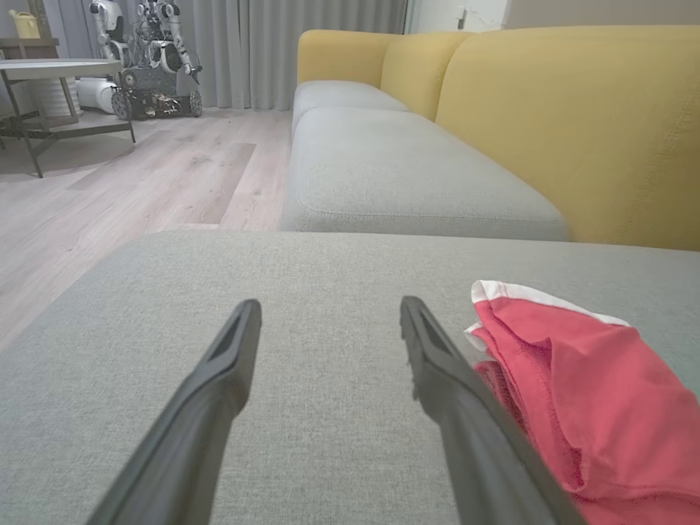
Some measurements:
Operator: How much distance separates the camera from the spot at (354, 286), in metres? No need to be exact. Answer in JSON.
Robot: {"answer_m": 0.37}
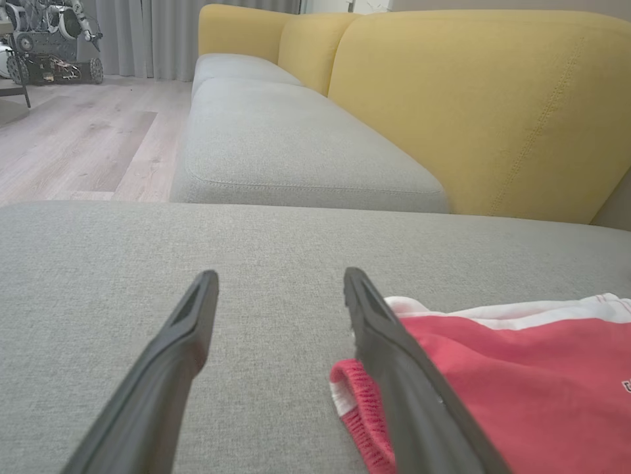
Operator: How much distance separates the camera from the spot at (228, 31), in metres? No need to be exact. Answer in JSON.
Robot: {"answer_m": 2.45}
